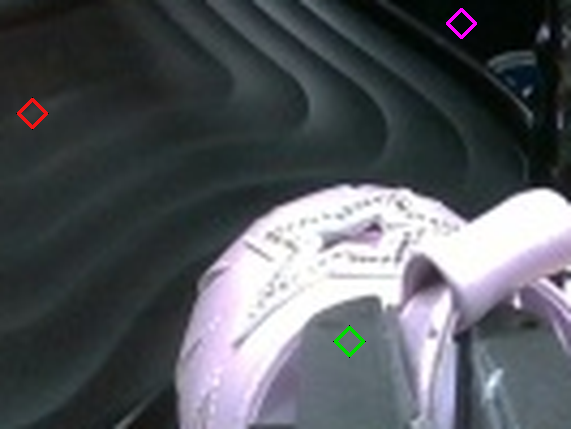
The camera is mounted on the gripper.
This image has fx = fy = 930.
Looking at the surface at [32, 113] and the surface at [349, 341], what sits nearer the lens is the surface at [349, 341].
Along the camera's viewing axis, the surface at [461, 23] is 175.4 centimetres out.
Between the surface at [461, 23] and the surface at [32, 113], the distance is 154.8 centimetres.
